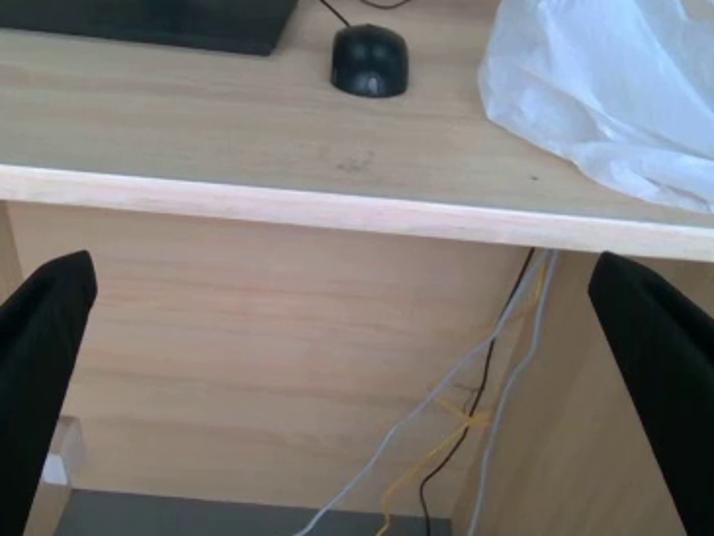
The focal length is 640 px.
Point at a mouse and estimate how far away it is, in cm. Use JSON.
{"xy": [368, 61], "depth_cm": 39.3}
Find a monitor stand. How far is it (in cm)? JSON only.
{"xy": [145, 2], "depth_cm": 48.5}
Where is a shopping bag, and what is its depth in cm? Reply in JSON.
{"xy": [693, 71], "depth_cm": 28.5}
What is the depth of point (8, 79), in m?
0.381
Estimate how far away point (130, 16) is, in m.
0.460
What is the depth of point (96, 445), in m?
1.088
